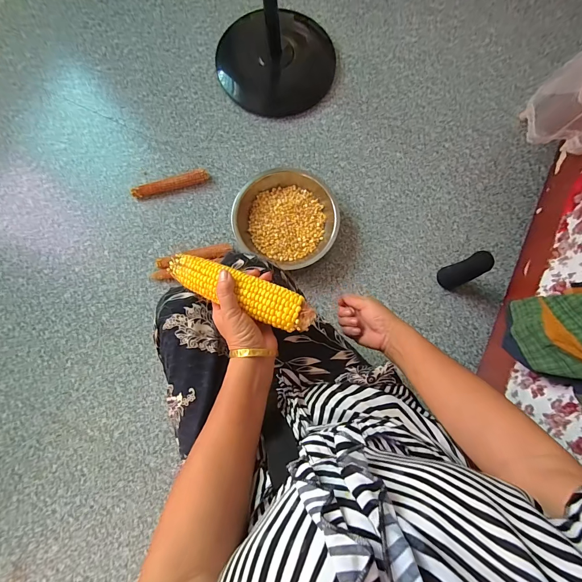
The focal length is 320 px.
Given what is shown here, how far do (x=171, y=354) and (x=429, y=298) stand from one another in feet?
2.37

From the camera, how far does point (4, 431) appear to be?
0.81m

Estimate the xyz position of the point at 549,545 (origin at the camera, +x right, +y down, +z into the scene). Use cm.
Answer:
(14.1, 13.9, 17.5)

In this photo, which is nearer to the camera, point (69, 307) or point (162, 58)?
point (69, 307)

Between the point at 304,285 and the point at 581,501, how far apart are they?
704mm

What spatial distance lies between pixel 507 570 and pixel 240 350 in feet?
0.90

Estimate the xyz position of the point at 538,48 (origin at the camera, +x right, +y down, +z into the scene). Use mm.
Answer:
(814, -797, 1053)

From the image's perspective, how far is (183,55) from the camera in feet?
3.38

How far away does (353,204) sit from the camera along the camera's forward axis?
93.8 centimetres

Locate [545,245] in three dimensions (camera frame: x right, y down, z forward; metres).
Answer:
(0.540, -0.096, 0.680)

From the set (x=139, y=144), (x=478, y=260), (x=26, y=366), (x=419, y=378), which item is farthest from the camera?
(x=139, y=144)

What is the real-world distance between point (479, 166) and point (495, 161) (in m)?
0.06

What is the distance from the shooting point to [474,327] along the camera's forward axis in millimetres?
888

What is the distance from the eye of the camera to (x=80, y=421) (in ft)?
2.69

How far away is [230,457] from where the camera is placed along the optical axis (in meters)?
0.31

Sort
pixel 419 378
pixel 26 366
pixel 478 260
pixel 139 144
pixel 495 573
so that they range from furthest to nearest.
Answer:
1. pixel 139 144
2. pixel 26 366
3. pixel 478 260
4. pixel 419 378
5. pixel 495 573

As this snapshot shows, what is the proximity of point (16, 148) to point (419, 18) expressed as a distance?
1.35m

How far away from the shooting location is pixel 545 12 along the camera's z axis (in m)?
1.08

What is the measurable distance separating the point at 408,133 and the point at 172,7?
0.89 metres

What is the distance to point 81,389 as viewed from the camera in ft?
2.76

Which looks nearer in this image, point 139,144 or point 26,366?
point 26,366

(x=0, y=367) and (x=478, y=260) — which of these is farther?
(x=0, y=367)

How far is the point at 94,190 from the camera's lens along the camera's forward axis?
3.104 feet
